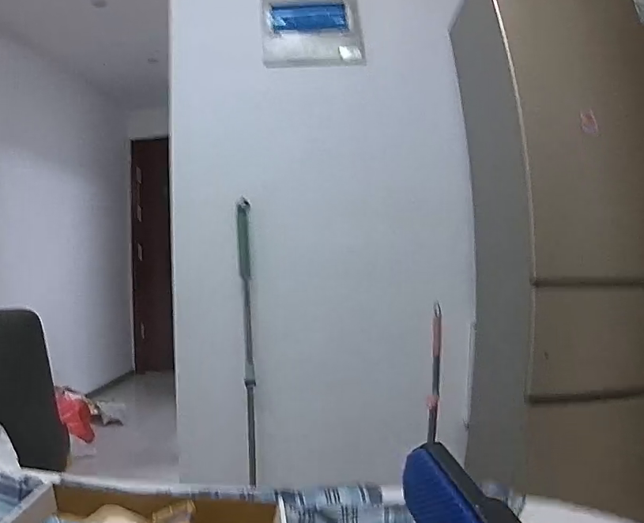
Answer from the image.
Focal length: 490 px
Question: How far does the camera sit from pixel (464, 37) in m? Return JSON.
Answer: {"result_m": 1.31}

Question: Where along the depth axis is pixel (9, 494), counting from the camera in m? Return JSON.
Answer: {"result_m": 0.38}

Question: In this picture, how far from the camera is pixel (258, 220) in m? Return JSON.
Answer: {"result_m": 1.49}

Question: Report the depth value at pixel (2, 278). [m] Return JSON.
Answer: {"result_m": 2.27}

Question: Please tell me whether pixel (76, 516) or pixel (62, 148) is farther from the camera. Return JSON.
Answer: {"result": "pixel (62, 148)"}

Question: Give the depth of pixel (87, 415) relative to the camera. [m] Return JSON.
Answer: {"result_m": 2.39}

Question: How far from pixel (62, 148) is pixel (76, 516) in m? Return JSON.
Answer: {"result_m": 3.20}

